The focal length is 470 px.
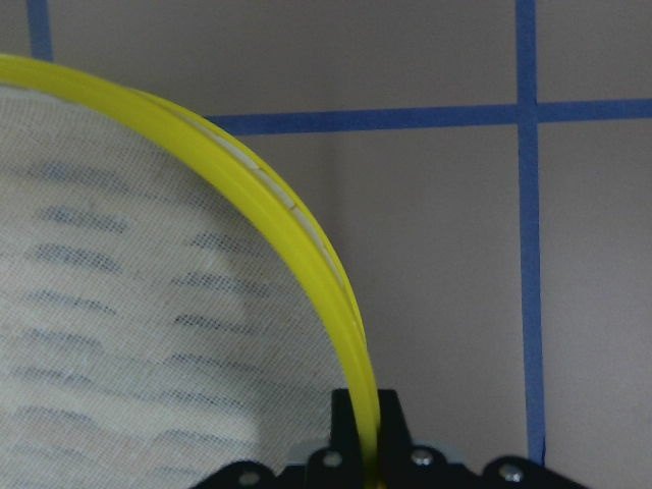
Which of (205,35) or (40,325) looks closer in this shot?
(40,325)

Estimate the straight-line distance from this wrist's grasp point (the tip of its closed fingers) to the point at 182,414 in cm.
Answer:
6.2

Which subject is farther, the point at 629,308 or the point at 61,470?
the point at 629,308

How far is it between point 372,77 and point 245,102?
0.063 metres

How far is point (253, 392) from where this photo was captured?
15.9 centimetres

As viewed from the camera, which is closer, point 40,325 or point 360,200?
point 40,325

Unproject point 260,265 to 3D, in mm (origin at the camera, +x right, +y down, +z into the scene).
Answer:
(-23, 8, 151)

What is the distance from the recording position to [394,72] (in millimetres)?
229

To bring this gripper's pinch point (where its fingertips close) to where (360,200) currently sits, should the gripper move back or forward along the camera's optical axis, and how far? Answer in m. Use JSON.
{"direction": "forward", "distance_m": 0.074}

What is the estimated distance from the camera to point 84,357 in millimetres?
161

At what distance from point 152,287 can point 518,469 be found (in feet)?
0.386

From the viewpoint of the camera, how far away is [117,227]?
0.151 m

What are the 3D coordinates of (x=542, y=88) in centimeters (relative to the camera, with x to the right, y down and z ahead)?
(10.4, -7.6, 23.2)

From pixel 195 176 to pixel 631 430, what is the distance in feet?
0.840

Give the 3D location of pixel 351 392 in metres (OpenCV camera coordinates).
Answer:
(0.005, 0.041, 0.126)

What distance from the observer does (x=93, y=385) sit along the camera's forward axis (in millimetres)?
162

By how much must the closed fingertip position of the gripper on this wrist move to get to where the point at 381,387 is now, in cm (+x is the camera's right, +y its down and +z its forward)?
(1.4, 1.5, 8.2)

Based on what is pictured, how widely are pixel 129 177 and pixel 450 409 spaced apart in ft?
0.625

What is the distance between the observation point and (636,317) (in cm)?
24.3

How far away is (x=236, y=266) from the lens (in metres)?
0.152

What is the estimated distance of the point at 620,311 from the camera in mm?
243

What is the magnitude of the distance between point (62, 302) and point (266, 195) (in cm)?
8.9

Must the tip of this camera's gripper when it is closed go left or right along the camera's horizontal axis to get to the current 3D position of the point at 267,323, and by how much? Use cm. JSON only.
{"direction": "left", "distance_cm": 3.2}

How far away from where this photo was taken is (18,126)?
14.3cm

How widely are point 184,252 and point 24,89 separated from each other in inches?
2.61
